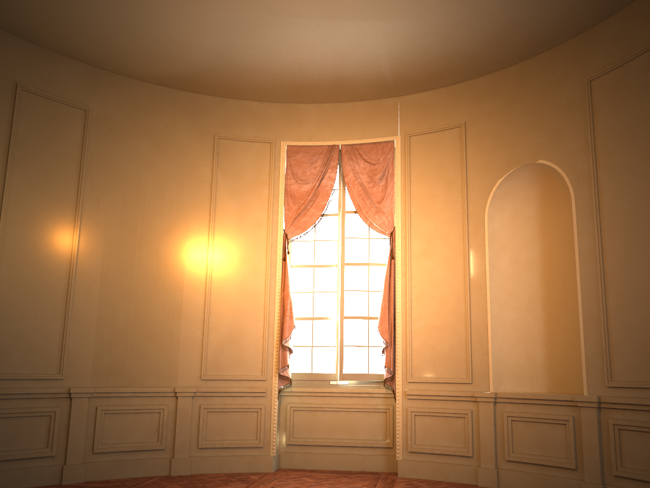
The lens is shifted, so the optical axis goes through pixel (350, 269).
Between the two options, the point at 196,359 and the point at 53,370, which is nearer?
the point at 53,370

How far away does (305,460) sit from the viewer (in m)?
6.26

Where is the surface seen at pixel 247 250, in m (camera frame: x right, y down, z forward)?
(-1.19, -0.22, 6.44)

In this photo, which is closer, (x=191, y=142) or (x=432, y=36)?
(x=432, y=36)

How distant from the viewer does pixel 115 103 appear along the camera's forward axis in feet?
20.1

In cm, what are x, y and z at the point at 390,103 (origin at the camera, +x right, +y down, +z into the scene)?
(47, -196, 664)

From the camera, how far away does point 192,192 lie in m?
6.38

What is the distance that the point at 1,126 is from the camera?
209 inches

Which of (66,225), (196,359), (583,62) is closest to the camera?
(583,62)

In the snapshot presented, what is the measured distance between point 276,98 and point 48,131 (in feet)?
8.15

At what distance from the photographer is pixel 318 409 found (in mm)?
6357

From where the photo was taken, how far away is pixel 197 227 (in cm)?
634

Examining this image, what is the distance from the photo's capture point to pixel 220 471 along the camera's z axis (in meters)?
5.95

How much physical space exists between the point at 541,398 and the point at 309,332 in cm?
266

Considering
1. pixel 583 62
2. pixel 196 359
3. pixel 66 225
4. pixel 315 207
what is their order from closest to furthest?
pixel 583 62
pixel 66 225
pixel 196 359
pixel 315 207

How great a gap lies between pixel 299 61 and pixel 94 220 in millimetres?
2696

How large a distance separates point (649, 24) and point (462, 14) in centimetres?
156

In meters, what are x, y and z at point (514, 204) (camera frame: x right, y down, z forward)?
(1.74, -0.69, 6.01)

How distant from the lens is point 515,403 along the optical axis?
212 inches

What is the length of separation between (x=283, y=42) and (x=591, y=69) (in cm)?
295

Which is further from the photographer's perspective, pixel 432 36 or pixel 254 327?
pixel 254 327

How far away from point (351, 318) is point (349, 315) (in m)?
0.04

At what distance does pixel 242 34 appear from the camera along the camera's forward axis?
214 inches
